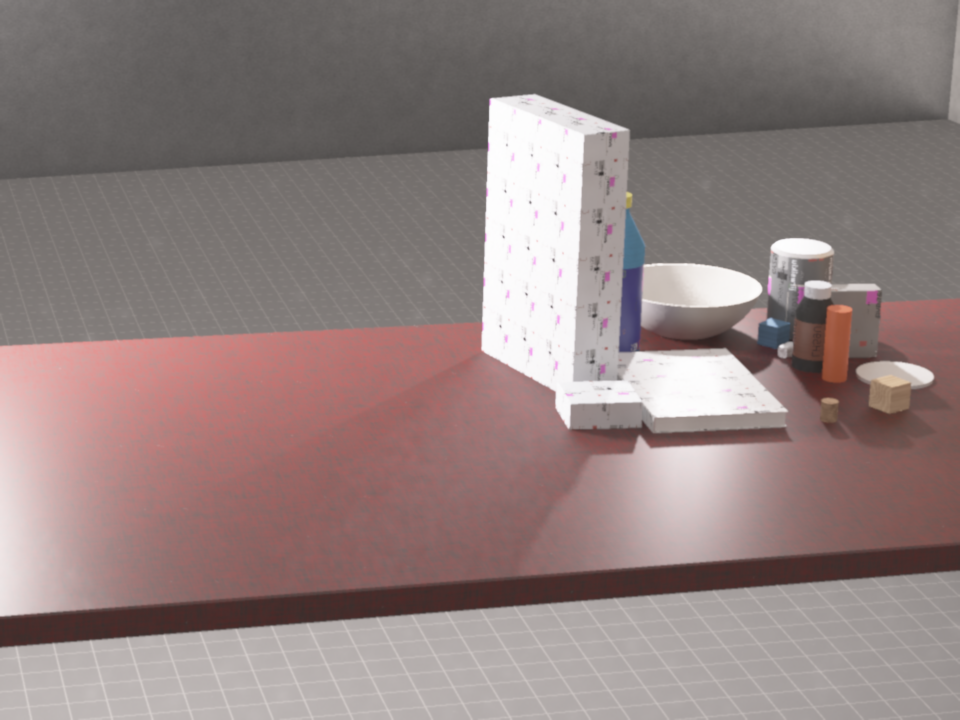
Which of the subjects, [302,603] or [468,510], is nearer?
[302,603]

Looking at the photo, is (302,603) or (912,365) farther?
(912,365)

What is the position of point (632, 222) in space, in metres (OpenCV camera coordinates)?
(0.173, -0.156, 2.824)

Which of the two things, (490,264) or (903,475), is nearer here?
(903,475)

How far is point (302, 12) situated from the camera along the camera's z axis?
6.29 meters

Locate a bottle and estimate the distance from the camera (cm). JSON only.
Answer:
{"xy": [811, 327], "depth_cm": 283.7}

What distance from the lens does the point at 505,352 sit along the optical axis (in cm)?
284.5

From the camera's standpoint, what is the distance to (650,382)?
274.6cm

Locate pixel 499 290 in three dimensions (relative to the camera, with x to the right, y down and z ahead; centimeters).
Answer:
(2.2, -7.9, 283.8)

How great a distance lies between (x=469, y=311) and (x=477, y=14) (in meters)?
1.50

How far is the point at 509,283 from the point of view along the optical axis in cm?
281.6

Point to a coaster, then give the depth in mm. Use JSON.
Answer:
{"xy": [896, 370], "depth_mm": 2858}

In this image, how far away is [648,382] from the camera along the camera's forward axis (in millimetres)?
2746

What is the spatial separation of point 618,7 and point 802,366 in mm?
3887

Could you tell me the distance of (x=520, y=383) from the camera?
109.63 inches

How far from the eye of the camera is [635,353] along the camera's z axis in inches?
111.91

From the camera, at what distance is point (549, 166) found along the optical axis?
8.887ft

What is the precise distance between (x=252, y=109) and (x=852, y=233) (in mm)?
1559

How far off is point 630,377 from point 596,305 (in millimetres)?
99
